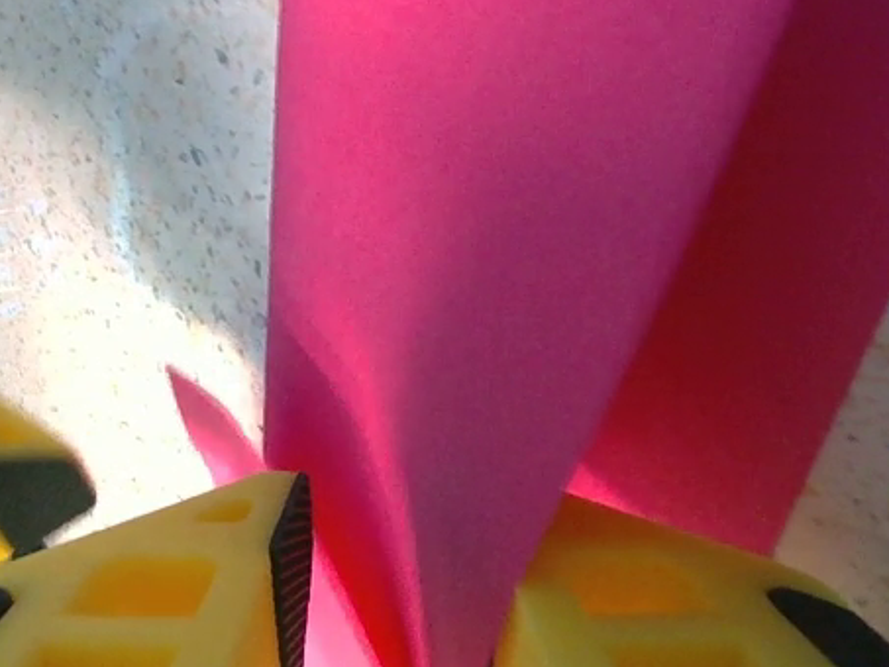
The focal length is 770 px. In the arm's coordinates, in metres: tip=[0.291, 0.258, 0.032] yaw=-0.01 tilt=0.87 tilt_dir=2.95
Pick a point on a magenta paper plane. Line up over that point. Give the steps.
Magenta paper plane: at (526, 138)
Where the gripper would land: (520, 429)
Offset right in the image ≈ 0.006 m
Offset up in the image ≈ 0.044 m
Image right, in the arm's axes = (cos(yaw), sin(yaw)) = (cos(-0.01), sin(-0.01)) = (1.000, -0.010)
Image up, in the arm's axes = (-sin(yaw), cos(yaw)) = (0.010, 1.000)
Move = offset right · image right + offset up · image up = 0.006 · (1.000, -0.010) + 0.044 · (0.010, 1.000) = (0.006, 0.044) m
Goal = tip + move = (0.291, 0.258) + (0.006, 0.044) = (0.297, 0.302) m
Distance to move = √(0.006² + 0.044²) = 0.044 m
Lined up before the move (within 0.02 m)? 0.044 ≥ 0.02, so no
